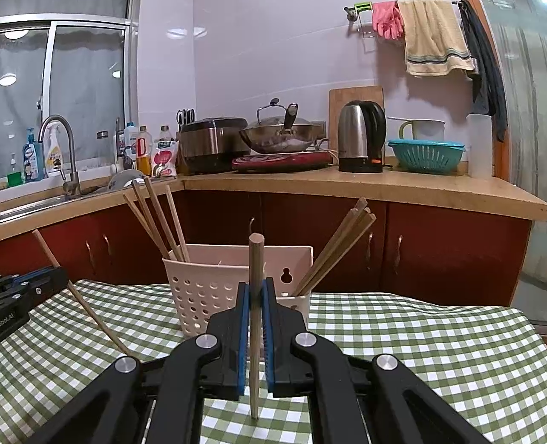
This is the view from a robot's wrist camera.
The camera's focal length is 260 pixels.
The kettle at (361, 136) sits 735 mm from the camera.
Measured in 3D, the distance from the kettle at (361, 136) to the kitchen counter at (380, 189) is 272 mm.
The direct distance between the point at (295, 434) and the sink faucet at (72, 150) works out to 1267 mm.
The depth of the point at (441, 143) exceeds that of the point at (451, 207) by 195 mm.
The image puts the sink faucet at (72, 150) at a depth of 883 mm.
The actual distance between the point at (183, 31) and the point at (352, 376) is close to 1999 mm.
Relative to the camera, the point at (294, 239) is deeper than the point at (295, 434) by 519 mm.
